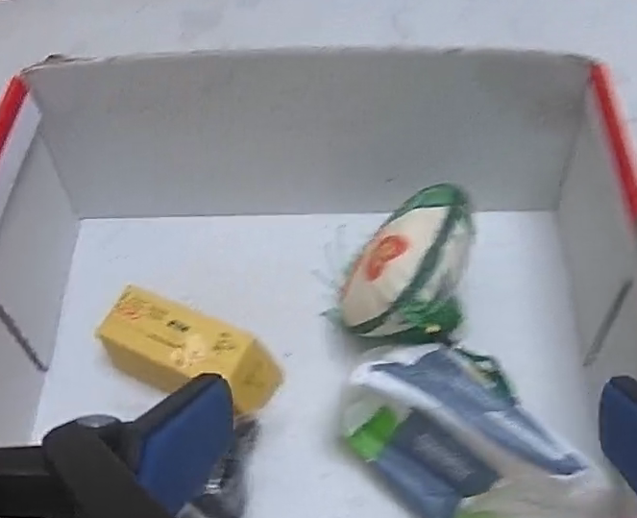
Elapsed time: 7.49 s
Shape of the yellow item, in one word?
Cuboid
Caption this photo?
Gripper over small items in a white box
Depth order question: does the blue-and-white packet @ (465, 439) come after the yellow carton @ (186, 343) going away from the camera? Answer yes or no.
No
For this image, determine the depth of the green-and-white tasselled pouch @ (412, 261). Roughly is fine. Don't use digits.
Twenty-eight centimetres
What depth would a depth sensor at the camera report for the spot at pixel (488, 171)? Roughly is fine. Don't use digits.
Thirty-six centimetres
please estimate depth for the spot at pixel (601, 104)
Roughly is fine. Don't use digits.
Twenty-nine centimetres
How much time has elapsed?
7.49 s
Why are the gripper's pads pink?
The gripper's pads are blue, not pink.
